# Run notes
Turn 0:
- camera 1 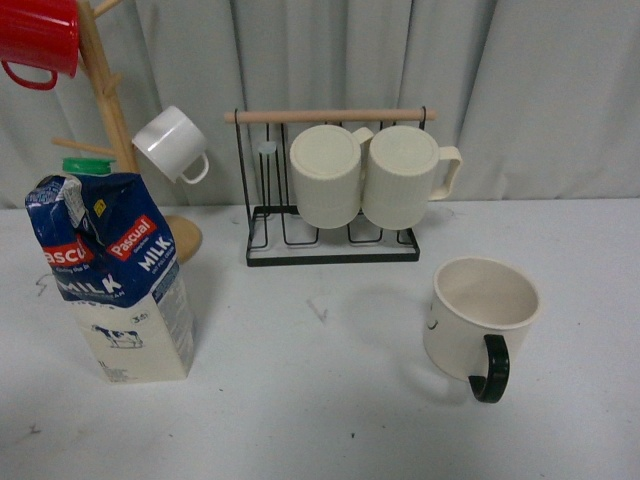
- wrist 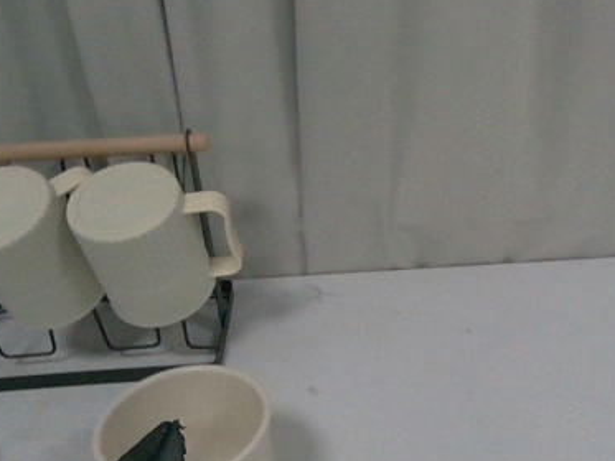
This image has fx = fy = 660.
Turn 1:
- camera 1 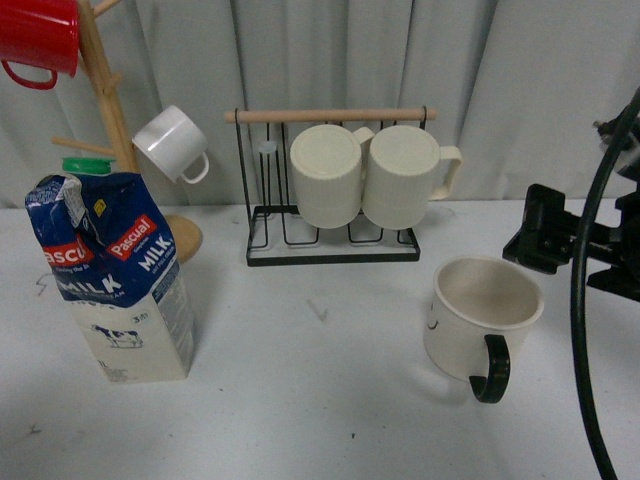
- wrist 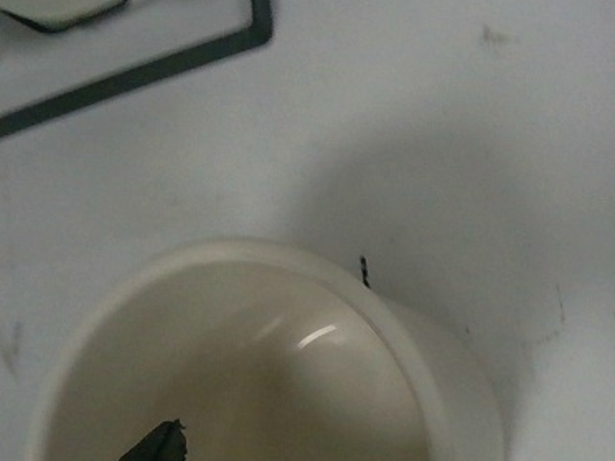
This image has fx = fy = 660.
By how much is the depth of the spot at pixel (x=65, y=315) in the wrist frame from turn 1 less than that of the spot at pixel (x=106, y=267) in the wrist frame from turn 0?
19 centimetres.
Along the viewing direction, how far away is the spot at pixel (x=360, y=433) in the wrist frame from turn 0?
About 46 centimetres.
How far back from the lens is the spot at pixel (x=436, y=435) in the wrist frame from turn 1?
About 11 centimetres.
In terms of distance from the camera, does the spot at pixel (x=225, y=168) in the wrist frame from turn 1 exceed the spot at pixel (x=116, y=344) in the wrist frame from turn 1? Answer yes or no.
Yes.
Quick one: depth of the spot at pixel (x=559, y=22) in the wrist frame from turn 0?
About 51 centimetres.
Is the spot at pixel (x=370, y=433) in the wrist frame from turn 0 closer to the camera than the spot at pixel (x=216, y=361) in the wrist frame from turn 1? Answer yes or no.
No.
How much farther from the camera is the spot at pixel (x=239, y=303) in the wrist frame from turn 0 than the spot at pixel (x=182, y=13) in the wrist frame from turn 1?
36 centimetres.
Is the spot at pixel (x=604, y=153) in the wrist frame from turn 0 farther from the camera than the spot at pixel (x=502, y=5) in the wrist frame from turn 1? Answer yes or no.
Yes.
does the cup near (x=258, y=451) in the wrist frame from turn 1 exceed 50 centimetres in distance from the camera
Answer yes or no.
No.
